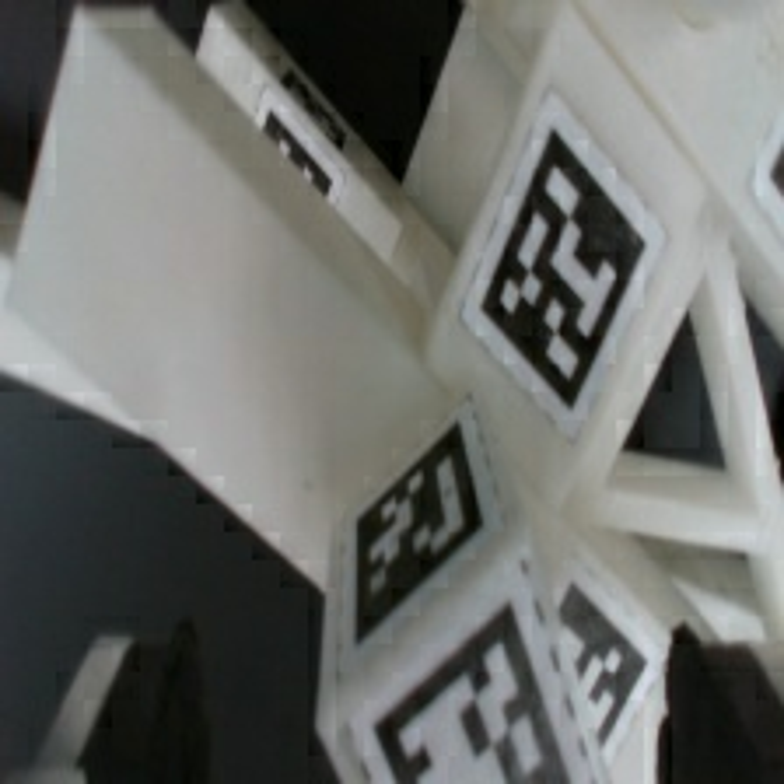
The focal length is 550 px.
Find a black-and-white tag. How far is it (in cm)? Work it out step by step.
Pixel: (568, 250)
Opposite edges: (492, 235), (640, 300)
Span in the image = √((640 − 492)² + (300 − 235)²) = 162 px
True span ≈ 2.6 cm
Distance from the camera = focal length × true span / span in the image = 550 × 2.6 / 162 = 8.8 cm
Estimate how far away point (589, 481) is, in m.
0.103
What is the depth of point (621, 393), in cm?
9.9
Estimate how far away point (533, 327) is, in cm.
9.4
